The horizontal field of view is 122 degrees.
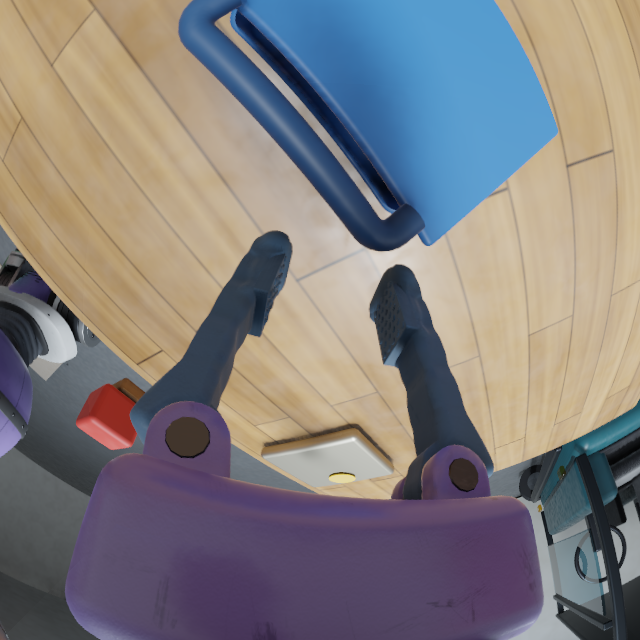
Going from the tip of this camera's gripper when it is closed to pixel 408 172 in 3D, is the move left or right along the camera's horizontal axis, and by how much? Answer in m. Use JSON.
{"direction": "right", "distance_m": 0.027}

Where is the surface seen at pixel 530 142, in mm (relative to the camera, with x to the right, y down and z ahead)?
(103, -87, 104)

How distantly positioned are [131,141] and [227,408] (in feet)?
1.049

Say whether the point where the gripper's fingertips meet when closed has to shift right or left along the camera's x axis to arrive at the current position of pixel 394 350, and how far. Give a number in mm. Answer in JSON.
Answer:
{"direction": "right", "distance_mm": 22}

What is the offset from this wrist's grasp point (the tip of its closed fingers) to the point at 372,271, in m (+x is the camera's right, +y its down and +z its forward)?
(0.035, -0.018, 0.096)

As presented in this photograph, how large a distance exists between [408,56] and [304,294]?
0.191 m

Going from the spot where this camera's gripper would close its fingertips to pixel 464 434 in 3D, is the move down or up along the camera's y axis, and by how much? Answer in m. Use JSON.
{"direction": "down", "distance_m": 0.052}

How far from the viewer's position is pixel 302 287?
0.797 feet

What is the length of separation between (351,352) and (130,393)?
292mm

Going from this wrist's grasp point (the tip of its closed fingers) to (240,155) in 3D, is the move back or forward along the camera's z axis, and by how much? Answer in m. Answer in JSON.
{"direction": "forward", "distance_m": 0.041}

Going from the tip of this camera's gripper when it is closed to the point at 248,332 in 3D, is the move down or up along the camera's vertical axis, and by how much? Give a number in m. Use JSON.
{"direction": "down", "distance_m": 0.024}

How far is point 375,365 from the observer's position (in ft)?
0.985

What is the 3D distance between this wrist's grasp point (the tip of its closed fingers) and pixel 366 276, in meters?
0.105

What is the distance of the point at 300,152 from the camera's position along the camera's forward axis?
82mm

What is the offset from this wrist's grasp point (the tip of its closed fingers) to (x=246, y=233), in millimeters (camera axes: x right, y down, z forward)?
(-60, -45, 79)

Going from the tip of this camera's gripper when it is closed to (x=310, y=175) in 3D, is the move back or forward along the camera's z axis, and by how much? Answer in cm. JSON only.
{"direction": "back", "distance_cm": 4.7}

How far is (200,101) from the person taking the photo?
149 mm

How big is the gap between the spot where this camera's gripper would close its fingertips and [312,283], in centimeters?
10.7

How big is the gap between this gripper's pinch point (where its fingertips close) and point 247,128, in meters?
0.119

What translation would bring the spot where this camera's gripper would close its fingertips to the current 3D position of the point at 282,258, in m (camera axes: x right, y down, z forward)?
(-0.020, -0.004, -0.020)
